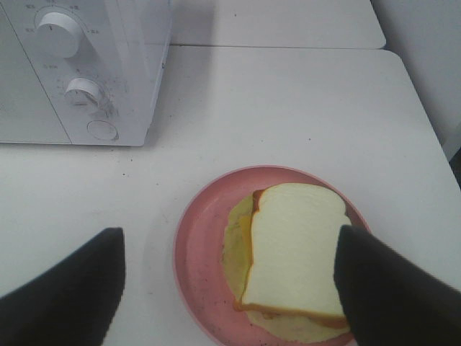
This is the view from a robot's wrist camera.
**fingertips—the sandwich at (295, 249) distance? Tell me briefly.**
About 24 cm from the sandwich at (295, 249).

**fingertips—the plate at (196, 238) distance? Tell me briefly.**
About 29 cm from the plate at (196, 238).

